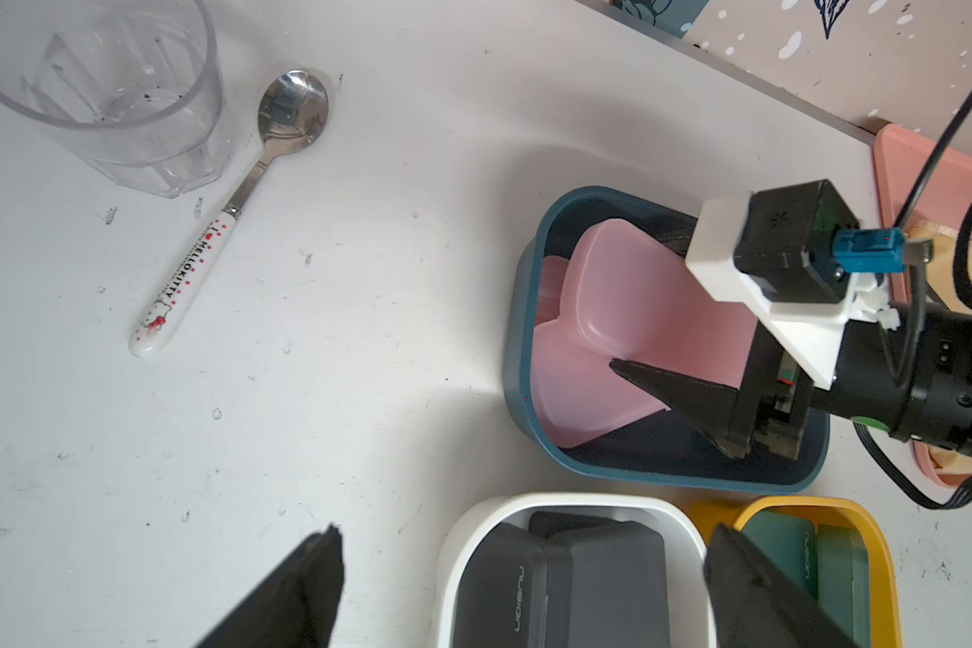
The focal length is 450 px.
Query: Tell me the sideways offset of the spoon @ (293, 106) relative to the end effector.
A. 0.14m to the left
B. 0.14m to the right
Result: A.
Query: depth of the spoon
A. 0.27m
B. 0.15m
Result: A.
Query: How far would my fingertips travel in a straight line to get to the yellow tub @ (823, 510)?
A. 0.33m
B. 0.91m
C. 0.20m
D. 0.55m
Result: A.
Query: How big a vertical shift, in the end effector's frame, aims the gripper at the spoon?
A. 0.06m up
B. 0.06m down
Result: A.
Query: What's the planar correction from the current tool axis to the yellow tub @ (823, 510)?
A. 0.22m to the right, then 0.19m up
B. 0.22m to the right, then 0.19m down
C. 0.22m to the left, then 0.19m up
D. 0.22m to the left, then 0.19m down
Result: B.
